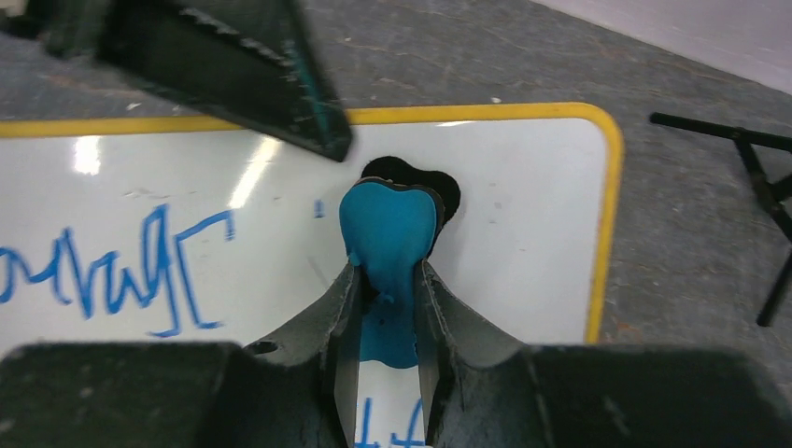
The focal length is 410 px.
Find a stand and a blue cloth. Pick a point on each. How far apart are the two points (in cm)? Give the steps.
Stand: pixel (773, 193), depth ≈ 31.0 cm
Blue cloth: pixel (388, 217), depth ≈ 13.5 cm
Gap across the image ≈ 29.7 cm
Depth gap = 31.0 − 13.5 = 17.5 cm
Distance = √(gap across the image² + depth gap²) = √(29.7² + 17.5²) = 34.5 cm
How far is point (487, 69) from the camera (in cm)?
38.3
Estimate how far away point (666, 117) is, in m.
0.349
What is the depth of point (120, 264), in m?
0.156
